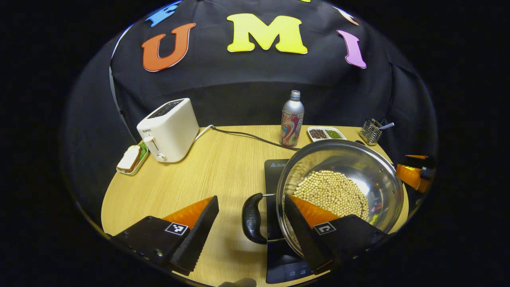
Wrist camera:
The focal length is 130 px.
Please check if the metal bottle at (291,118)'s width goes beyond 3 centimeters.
yep

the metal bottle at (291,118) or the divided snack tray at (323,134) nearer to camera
metal bottle

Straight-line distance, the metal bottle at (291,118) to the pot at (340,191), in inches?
9.1

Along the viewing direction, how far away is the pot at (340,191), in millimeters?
181

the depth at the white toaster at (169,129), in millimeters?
291

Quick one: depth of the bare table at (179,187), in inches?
10.8

